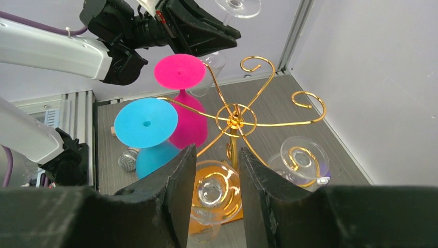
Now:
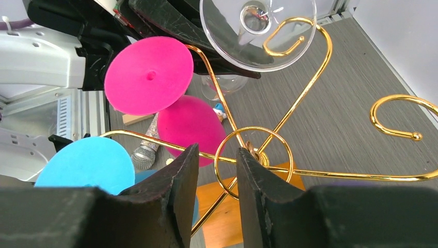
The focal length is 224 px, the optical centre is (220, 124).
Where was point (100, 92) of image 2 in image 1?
[90, 105]
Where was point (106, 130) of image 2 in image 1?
[93, 140]
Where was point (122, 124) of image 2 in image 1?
[109, 134]
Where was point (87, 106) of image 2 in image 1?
[75, 116]
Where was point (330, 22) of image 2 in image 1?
[276, 75]
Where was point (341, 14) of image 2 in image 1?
[283, 71]
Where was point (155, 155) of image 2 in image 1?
hidden
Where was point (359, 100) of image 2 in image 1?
[296, 128]
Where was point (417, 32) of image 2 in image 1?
[328, 86]
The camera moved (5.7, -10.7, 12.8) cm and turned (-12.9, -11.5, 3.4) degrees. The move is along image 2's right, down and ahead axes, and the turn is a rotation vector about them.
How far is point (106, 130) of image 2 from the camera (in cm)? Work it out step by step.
In image 1: (93, 140)
Lens distortion: small
With the camera's turn undone = (93, 140) rotated by (12.9, 11.5, -3.4) degrees = (146, 96)
Parallax in x = 146 - 106 = 40 px
Pixels from centre = 146 - 220 = -74 px
Depth = (focal length × move right - pixels from centre × move ahead) / parallax = (224 × 5.7 - (-74) × 12.8) / 40 = (1276.8 - (-947.2)) / 40 = 2224 / 40 = 55.6 cm
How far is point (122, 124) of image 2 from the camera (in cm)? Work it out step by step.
In image 1: (109, 134)
Lens distortion: small
With the camera's turn undone = (109, 134) rotated by (12.9, 11.5, -3.4) degrees = (159, 89)
Parallax in x = 159 - 122 = 37 px
Pixels from centre = 159 - 220 = -61 px
Depth = (focal length × move right - pixels from centre × move ahead) / parallax = (224 × 5.7 - (-61) × 12.8) / 37 = (1276.8 - (-780.8)) / 37 = 2057.6 / 37 = 55.6 cm
